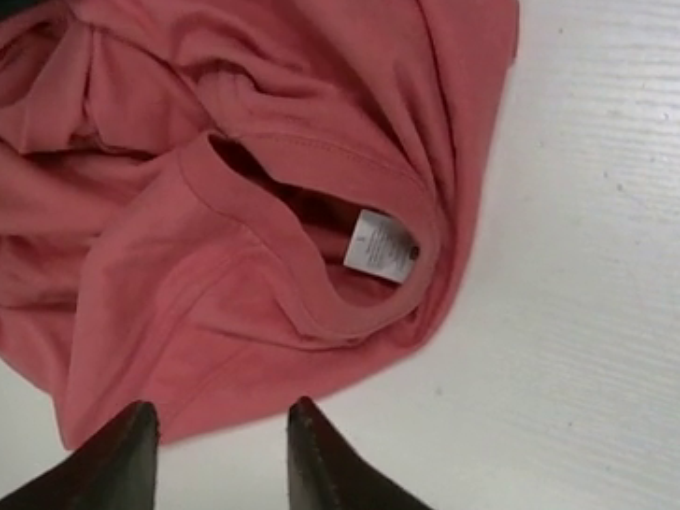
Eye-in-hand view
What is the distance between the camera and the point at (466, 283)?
I'd say 319 millimetres.

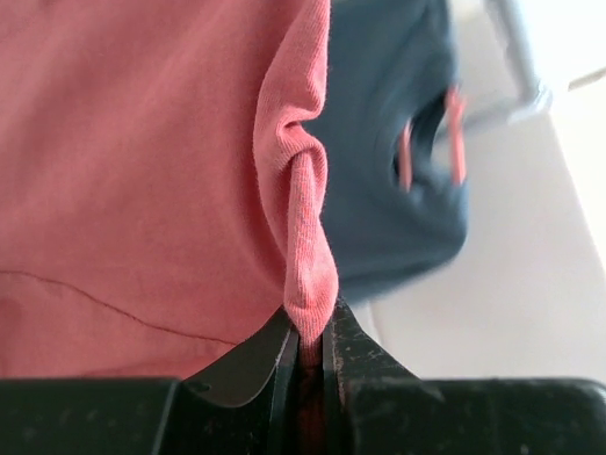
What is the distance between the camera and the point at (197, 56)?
I'd say 168 millimetres.

